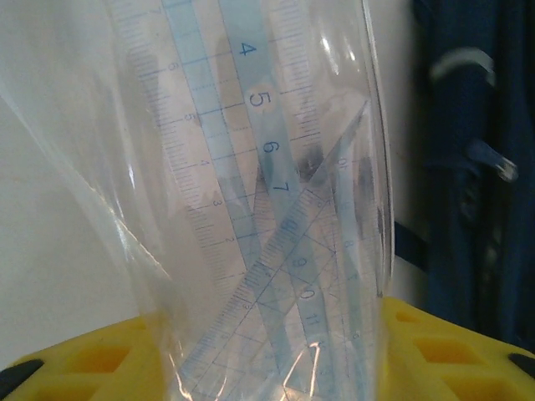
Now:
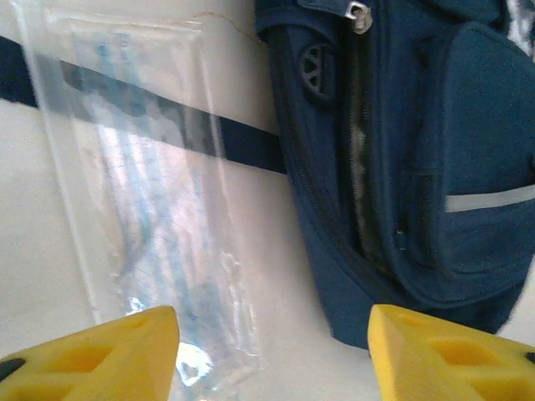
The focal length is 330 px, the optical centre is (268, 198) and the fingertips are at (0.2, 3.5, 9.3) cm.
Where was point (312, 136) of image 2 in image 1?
[459, 250]
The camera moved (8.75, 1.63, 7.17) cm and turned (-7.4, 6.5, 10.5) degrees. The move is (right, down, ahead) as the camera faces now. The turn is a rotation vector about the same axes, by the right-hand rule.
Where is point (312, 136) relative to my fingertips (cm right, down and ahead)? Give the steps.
Match in image 1: (459, 250)
Lens distortion: small
Corrected for the turn = (459, 250) rotated by (7.4, -6.5, -10.5) degrees = (413, 175)
Parallax in x = 413 − 312 = 101 px
Pixels from centre = 413 − 268 = 145 px
Depth = (focal length × move right − pixels from centre × move ahead) / parallax = (330 × 8.75 − 145 × 7.17) / 101 = (2887.5 − 1039.65) / 101 = 1847.85 / 101 = 18.3 cm
Right of the camera = (x − centre x) × depth / focal length = (312 − 268) × 18.3 / 330 = 2.4 cm
Down from the camera = (y − centre y) × depth / focal length = (136 − 198) × 18.3 / 330 = -3.4 cm
Offset = (right, down, depth) − fingertips = (2.4, -3.4, 18.3) − (0.2, 3.5, 9.3) = (2.2, -6.9, 9.0) cm
Would the fingertips close on that exact spot? no
